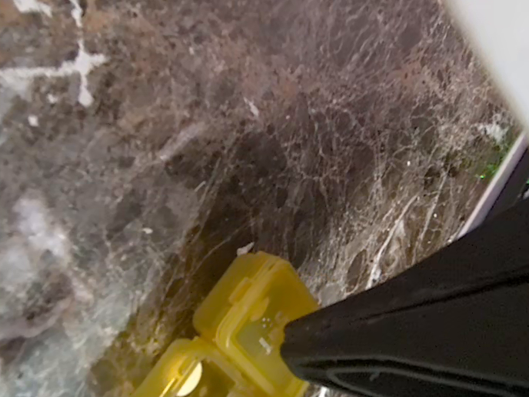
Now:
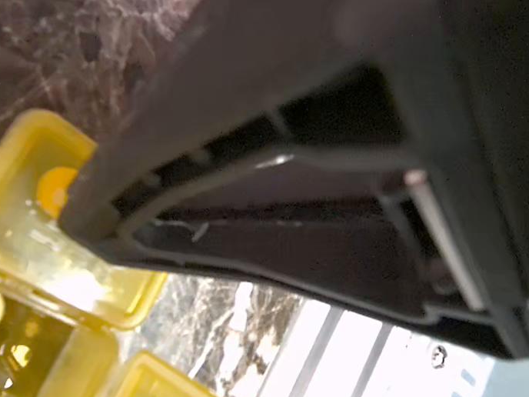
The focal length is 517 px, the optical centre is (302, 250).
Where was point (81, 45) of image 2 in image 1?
[277, 196]
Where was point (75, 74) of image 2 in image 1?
[269, 215]
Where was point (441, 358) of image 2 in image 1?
out of view
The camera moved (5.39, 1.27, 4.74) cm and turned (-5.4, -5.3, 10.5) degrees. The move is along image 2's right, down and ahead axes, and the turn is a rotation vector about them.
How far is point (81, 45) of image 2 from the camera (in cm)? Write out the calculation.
Same point in image 1: (277, 196)
Lens distortion: small, but non-square pixels can throw off triangulation
Estimated depth ≈ 12.0 cm
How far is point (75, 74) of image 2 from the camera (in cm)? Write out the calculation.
Same point in image 1: (269, 215)
Lens distortion: small, but non-square pixels can throw off triangulation
Estimated depth ≈ 12.0 cm
